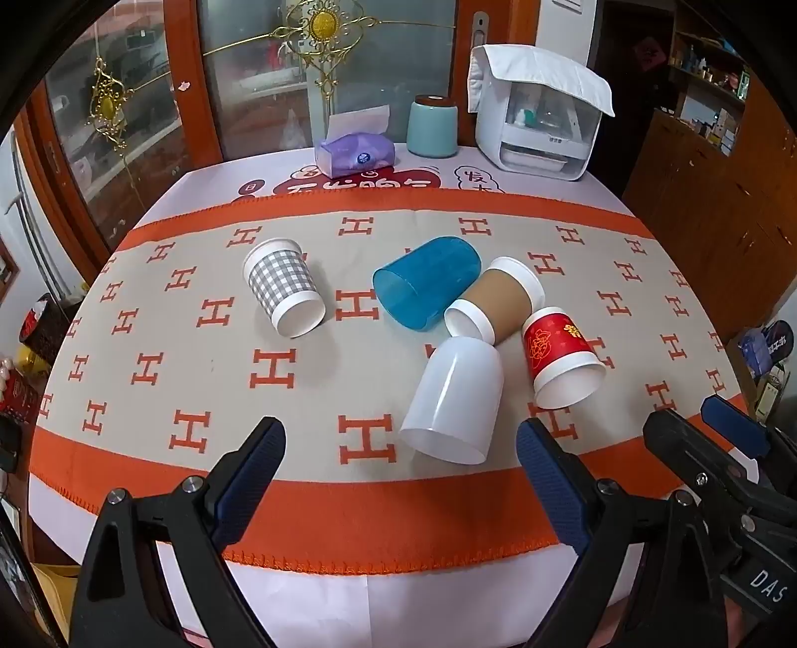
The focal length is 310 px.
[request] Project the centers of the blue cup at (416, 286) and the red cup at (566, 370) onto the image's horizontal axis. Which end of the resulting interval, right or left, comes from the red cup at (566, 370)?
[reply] right
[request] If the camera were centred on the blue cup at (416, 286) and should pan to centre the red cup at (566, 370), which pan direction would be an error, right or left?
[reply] left
